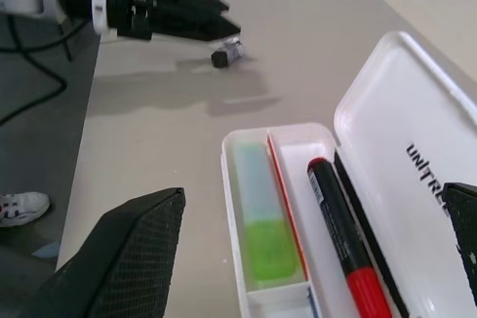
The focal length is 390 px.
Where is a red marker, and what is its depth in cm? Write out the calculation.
Position in the image: (345, 242)
Opposite edges: (337, 250), (361, 241)
Span in pixels = sqrt((361 - 337)**2 + (250 - 241)**2) = 26 px
Physical span ~ 1.6 cm
Distance = focal length * physical span / span in pixels = 390 * 1.6 / 26 = 24.0 cm
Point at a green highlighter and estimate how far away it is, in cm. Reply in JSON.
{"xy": [266, 232], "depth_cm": 23.9}
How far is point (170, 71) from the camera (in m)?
0.401
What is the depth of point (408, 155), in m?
0.229
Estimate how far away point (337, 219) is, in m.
0.244
